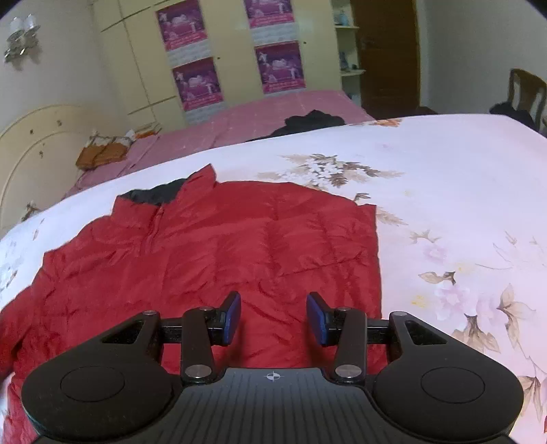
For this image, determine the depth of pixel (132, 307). 225mm
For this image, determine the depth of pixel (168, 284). 243mm
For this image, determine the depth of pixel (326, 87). 2046mm
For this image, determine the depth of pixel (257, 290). 226mm
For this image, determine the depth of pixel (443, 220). 259mm
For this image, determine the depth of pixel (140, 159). 1457mm
